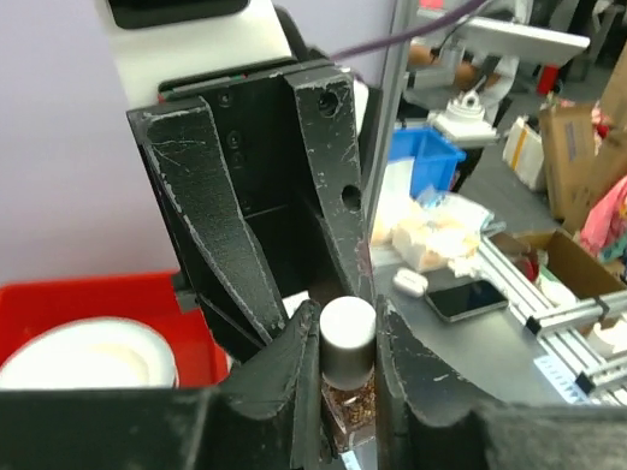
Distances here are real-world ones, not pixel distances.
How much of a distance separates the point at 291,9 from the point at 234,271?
1.837 feet

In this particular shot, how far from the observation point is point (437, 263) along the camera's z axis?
0.863 metres

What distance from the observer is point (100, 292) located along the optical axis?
69.3cm

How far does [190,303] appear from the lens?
20.2 centimetres

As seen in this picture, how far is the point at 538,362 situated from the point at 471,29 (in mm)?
602

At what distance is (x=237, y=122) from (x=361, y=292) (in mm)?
70

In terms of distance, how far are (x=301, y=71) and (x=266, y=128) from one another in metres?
0.022

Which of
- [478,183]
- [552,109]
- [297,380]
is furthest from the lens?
[478,183]

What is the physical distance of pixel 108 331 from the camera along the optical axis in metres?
0.651

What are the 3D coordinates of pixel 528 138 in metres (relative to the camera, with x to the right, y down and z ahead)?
(1.383, -0.619, 2.939)

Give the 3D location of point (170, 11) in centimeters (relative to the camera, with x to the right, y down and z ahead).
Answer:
(-4.2, -6.6, 14.3)

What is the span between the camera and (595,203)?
243.4 cm

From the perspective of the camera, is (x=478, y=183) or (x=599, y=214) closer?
(x=599, y=214)

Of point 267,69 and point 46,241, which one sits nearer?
point 267,69

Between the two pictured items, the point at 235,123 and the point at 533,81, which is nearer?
the point at 235,123

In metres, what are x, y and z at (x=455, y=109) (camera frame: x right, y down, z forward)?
(0.410, -0.361, 1.339)

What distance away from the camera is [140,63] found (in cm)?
15.1

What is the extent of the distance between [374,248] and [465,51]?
0.458 metres

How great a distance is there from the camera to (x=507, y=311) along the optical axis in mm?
806

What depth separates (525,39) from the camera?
0.834m

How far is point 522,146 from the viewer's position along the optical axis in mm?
2999

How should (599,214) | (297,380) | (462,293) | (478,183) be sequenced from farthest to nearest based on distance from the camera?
1. (478,183)
2. (599,214)
3. (462,293)
4. (297,380)

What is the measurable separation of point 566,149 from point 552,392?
2287mm
